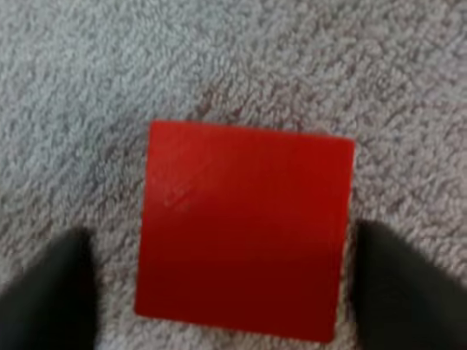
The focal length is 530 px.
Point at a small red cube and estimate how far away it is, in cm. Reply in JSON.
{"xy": [244, 222], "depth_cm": 10.9}
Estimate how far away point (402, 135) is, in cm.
13.8
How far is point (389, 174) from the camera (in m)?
0.14
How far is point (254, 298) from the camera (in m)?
0.11
